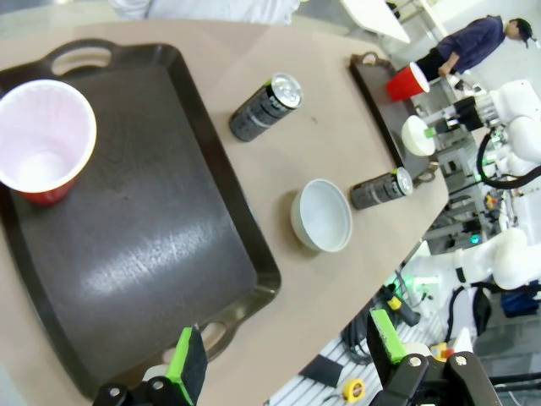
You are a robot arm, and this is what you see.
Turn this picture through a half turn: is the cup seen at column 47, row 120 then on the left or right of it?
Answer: right
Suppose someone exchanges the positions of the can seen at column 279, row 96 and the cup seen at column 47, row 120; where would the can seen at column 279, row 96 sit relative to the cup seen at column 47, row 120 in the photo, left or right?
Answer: left
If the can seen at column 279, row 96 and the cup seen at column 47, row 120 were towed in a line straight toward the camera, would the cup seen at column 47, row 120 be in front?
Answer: yes
